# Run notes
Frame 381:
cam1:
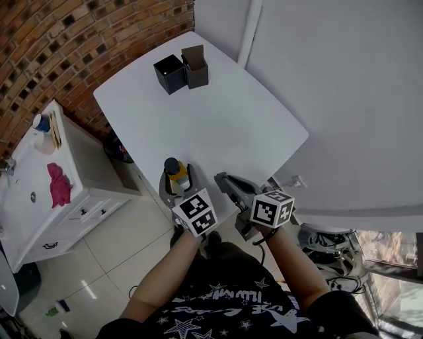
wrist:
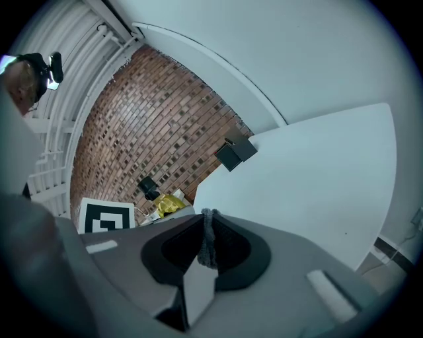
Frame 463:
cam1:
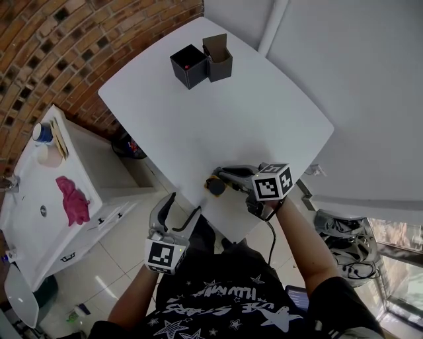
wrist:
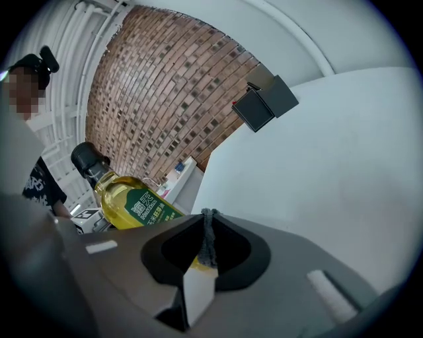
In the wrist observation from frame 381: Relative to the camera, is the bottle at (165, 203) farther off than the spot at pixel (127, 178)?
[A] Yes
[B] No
[B]

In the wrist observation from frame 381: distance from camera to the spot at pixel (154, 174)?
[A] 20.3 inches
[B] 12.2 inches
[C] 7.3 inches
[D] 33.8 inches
[D]

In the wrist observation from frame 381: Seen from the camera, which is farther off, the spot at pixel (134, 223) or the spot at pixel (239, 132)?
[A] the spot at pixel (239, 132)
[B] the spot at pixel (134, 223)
[A]

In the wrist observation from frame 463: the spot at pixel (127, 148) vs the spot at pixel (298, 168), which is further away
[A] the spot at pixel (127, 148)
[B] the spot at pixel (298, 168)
[A]

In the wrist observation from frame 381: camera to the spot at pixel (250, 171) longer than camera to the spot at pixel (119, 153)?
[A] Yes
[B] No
[B]

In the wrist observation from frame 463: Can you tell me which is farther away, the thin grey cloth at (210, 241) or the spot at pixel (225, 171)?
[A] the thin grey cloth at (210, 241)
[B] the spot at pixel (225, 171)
[B]

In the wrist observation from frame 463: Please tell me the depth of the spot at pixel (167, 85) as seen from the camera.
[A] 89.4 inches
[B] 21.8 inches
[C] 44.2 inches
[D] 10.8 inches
[B]

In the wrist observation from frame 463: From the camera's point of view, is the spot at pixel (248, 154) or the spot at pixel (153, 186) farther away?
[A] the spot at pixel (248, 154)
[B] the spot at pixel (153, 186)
[B]

